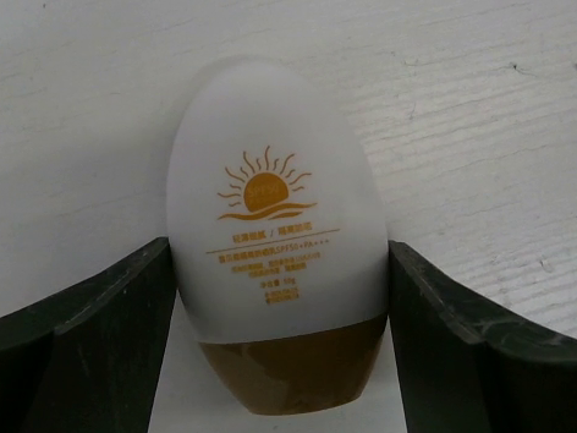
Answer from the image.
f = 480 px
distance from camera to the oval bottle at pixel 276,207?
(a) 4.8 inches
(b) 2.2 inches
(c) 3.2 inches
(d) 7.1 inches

(a)

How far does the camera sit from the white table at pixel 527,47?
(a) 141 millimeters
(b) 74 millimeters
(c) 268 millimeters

(a)

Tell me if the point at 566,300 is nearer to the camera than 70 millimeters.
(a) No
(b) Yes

(a)

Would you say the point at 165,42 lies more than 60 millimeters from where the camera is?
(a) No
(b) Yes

(b)

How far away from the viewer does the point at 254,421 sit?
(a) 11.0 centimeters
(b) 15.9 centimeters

(b)

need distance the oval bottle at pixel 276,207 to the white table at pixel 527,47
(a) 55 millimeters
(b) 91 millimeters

(b)

